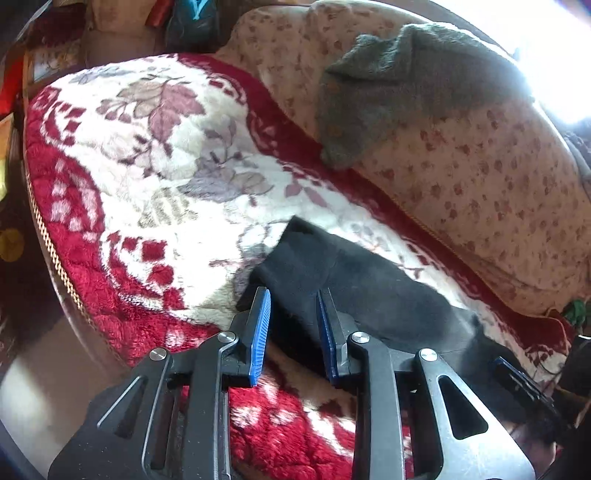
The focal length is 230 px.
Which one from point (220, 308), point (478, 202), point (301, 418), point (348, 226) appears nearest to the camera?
point (301, 418)

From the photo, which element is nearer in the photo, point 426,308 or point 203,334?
point 203,334

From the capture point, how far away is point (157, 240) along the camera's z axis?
7.94 inches

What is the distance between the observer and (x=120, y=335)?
14.0 centimetres

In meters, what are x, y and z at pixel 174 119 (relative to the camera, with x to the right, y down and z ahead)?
(-0.174, -0.180, 0.268)

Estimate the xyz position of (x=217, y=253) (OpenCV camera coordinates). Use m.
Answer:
(-0.073, 0.011, 0.214)

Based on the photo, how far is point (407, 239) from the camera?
0.38 m

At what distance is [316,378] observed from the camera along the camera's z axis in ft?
0.54

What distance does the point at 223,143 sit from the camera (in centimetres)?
35.0

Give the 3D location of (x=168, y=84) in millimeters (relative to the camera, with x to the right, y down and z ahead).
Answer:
(-210, -267, 275)

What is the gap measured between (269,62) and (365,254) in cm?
56.8

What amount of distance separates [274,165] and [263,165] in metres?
0.02

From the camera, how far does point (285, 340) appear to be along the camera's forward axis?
16.1 centimetres

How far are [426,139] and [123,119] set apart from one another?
1.876 ft

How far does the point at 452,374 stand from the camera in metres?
0.05

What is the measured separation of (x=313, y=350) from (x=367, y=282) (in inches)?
3.30

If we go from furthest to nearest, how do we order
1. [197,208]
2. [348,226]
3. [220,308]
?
[348,226] → [197,208] → [220,308]

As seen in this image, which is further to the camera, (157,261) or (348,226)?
(348,226)

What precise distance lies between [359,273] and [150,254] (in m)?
0.20

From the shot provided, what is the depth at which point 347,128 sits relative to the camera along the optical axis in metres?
0.42

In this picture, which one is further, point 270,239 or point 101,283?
point 270,239

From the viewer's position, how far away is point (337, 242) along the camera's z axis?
0.21 m

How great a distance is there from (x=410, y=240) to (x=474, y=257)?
0.22 metres
